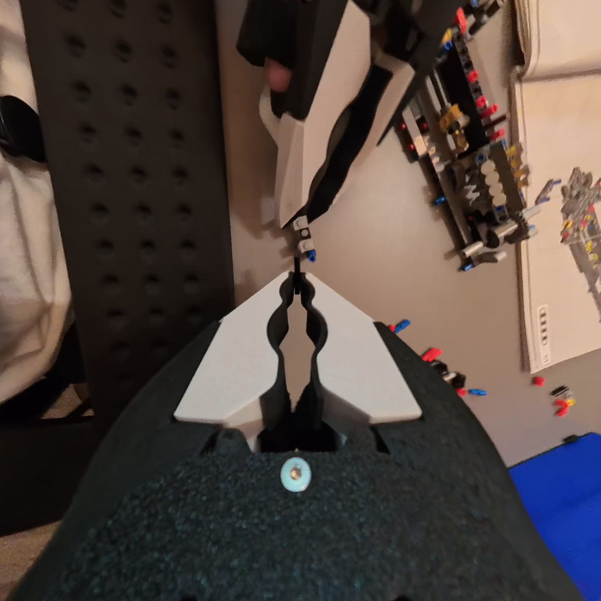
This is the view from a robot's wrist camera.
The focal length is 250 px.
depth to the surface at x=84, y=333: 161 millimetres
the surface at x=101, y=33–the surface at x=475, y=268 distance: 306 millimetres
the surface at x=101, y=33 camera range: 138 millimetres
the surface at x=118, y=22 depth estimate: 138 millimetres
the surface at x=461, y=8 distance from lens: 164 millimetres
